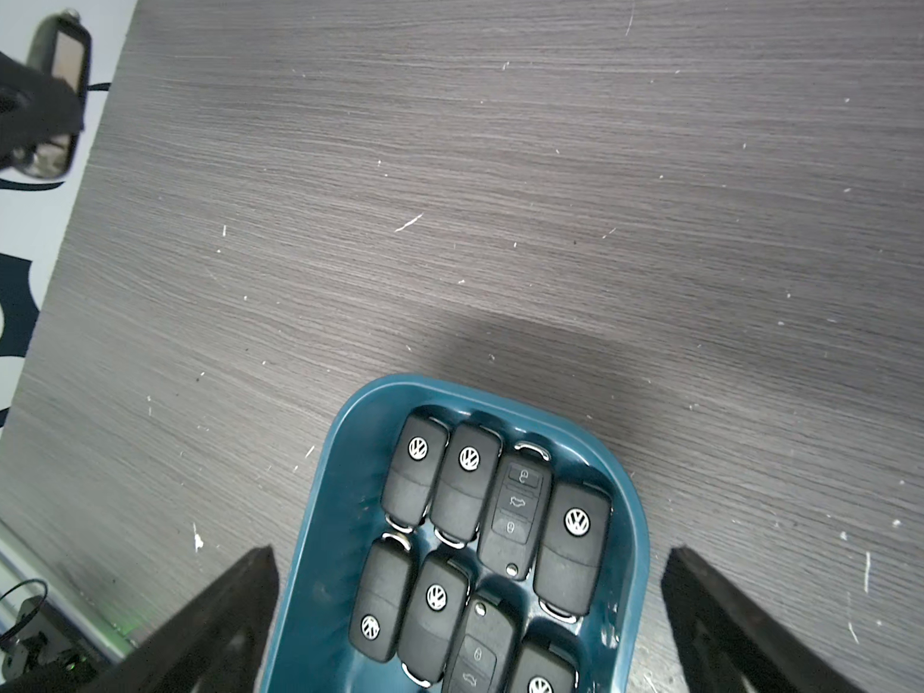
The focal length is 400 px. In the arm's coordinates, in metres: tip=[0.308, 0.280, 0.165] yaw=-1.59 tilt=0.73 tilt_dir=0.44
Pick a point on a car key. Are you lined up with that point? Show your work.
Car key: at (568, 565)
Going straight down, the gripper lands at: (575, 483)
Error right in the image ≈ -0.004 m
Error up in the image ≈ -0.039 m
Image right, in the arm's axes = (cos(yaw), sin(yaw)) = (cos(-1.59), sin(-1.59)) = (-0.019, -1.000)
Image up, in the arm's axes = (-sin(yaw), cos(yaw)) = (1.000, -0.019)
Move = error right × image right + error up × image up = -0.004 × (-0.019, -1.000) + (-0.039) × (1.000, -0.019) = (-0.039, 0.005) m
Goal = tip + move = (0.308, 0.280) + (-0.039, 0.005) = (0.269, 0.285) m
Length of the move = √((-0.039)² + 0.005²) = 0.039 m
Lined up (within 0.02 m)? 0.039 ≥ 0.02, so no
